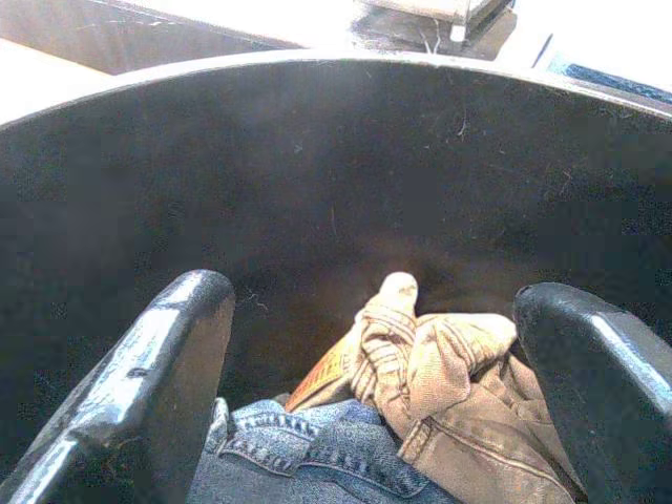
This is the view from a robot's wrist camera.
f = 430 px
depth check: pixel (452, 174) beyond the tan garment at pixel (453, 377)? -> no
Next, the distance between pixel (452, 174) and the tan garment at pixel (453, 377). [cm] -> 12.1 cm
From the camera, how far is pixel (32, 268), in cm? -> 16.6 cm
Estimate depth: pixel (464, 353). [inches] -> 10.2 in
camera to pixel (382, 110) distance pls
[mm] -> 186 mm
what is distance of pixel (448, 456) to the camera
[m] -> 0.233 m
